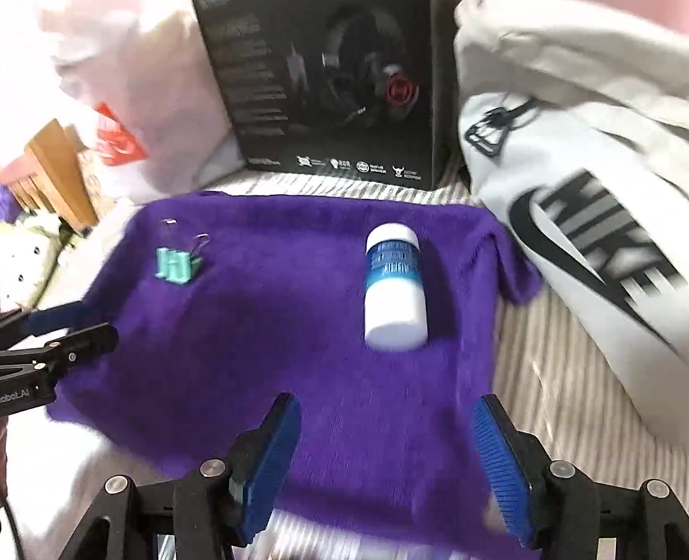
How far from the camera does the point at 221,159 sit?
36.4 cm

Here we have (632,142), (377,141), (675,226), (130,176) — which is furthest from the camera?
(130,176)

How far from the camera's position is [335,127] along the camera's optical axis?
290mm

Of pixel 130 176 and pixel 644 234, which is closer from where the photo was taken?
pixel 644 234

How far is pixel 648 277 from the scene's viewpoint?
0.122 metres

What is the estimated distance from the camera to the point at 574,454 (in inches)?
5.88

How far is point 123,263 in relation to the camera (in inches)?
11.40

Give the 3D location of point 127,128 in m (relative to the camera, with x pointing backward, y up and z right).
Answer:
(-0.262, 0.147, -0.211)

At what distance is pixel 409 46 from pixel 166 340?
0.284 meters

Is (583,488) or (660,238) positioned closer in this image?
(583,488)

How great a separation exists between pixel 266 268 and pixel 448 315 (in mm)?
144

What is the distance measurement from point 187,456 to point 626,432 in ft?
0.924

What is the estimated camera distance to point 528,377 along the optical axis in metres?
0.186

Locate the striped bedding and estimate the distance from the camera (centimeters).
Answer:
(577, 378), 17.7 centimeters

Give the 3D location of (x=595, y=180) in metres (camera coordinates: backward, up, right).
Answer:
(-0.146, 0.058, 0.132)

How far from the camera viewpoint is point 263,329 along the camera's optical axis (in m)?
0.237

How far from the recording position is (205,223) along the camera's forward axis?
1.001 ft

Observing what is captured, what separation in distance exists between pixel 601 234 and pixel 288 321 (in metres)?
0.203

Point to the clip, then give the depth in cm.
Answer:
[177,265], 27.7 cm
